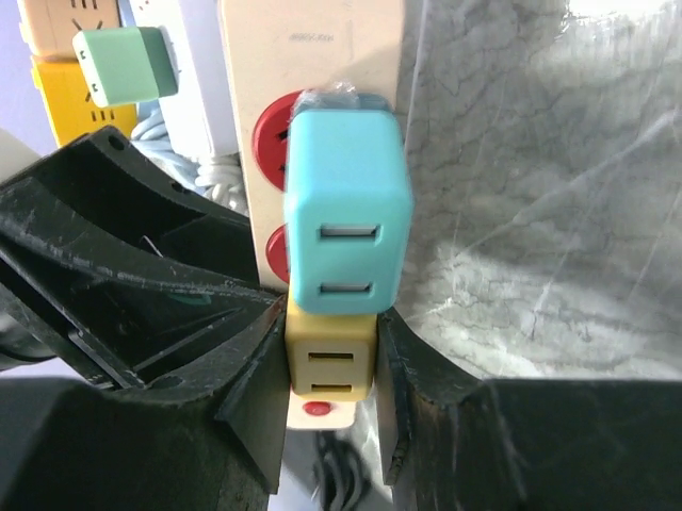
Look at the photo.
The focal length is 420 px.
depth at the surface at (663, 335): 0.12 m
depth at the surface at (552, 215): 0.14 m
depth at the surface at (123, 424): 0.03 m
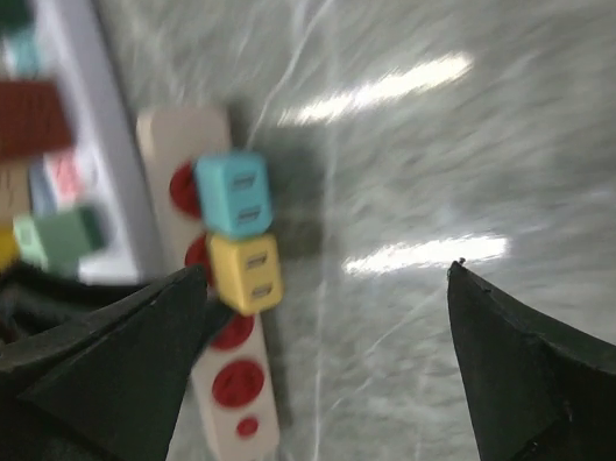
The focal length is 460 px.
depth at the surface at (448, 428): 0.27 m
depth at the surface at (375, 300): 0.27 m
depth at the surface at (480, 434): 0.11 m
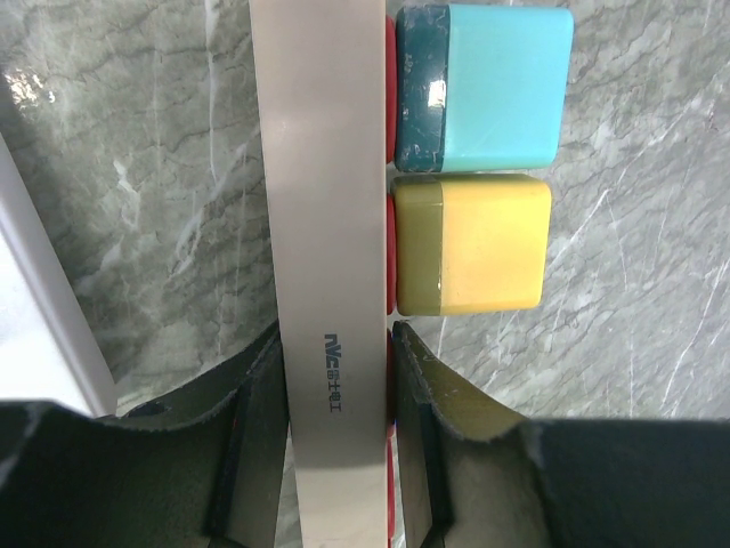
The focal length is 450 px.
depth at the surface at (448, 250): 0.13 m
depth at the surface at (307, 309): 0.11 m
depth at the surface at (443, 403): 0.08 m
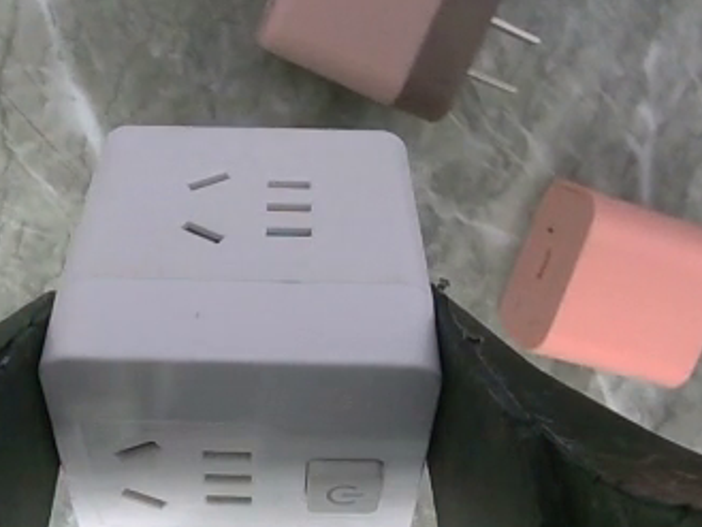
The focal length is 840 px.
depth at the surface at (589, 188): 0.21 m
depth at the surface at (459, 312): 0.13 m
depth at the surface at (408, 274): 0.14 m
